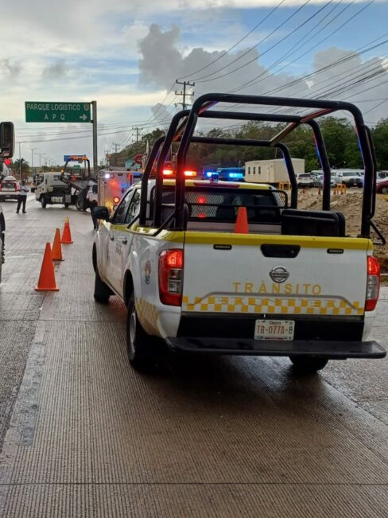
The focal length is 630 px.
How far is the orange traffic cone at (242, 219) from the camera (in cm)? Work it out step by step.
Edge pixels: (242, 205), (242, 233)
Physical size ≈ 26.8 cm
Size in pixels = 233 - 205 = 28 px
Depth = focal length · physical size / size in pixels = 630 · 26.8 / 28 = 603.0 cm
